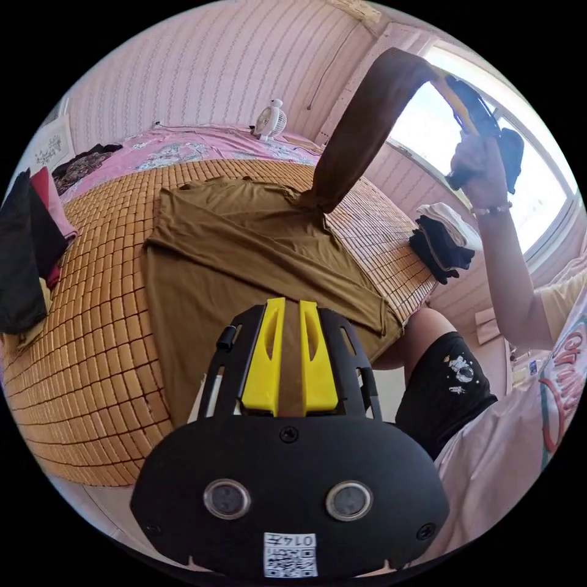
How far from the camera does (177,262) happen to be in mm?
240

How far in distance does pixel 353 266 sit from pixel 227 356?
0.360 m

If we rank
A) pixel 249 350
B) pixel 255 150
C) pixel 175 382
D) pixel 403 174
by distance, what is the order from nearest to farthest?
1. pixel 249 350
2. pixel 175 382
3. pixel 255 150
4. pixel 403 174

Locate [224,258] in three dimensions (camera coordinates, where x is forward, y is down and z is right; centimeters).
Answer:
(27.7, -7.0, -12.6)

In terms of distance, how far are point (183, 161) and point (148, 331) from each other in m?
0.627

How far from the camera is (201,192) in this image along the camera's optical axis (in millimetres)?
353

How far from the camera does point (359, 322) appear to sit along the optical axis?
0.302 m

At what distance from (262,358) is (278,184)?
1.818 feet

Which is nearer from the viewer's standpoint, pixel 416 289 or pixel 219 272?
pixel 219 272

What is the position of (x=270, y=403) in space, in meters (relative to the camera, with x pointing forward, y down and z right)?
(0.060, 0.041, -0.010)

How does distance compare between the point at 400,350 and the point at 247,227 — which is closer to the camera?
the point at 247,227

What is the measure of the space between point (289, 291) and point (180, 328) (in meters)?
0.178

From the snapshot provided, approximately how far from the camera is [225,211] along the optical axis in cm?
34.7

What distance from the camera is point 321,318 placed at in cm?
10.4

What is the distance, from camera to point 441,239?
47.3 cm

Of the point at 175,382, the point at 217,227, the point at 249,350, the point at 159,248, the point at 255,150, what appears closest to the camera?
the point at 249,350

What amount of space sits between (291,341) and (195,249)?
0.748ft

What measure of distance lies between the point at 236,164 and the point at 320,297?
0.586m

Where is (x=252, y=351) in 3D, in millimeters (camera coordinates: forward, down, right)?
(81, 26, -22)

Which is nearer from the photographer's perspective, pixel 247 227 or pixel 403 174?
pixel 247 227

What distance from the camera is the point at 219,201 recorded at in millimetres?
357

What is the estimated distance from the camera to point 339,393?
0.064 m

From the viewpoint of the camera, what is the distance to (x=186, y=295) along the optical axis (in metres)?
0.224
